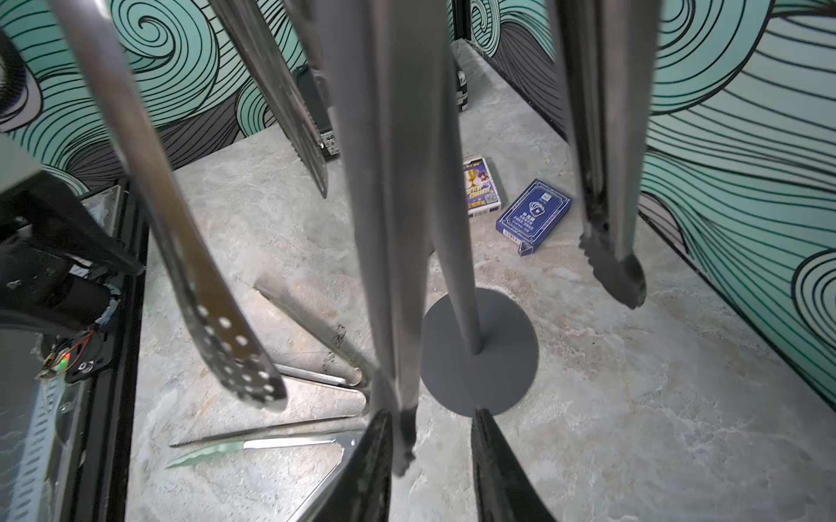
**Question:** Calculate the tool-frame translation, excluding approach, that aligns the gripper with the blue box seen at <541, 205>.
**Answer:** right: 15.9 centimetres, then down: 3.4 centimetres

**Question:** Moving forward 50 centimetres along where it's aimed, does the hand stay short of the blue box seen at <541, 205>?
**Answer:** no

